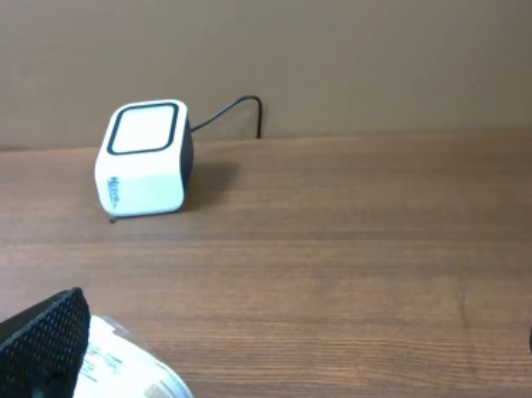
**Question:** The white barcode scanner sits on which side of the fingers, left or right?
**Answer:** left

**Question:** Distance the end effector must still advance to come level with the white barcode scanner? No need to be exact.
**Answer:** approx. 35 cm

